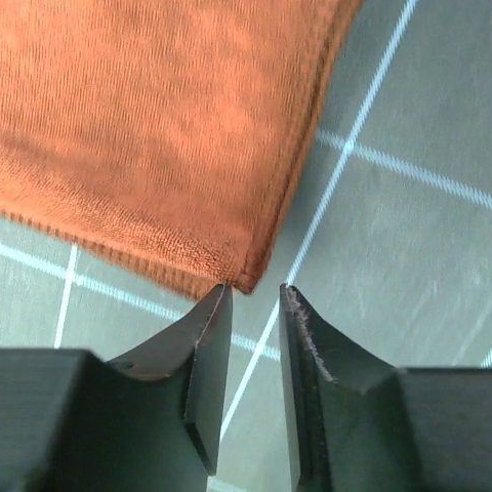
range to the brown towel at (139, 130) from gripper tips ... 3 inches
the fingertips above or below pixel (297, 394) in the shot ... above
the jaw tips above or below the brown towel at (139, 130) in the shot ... below
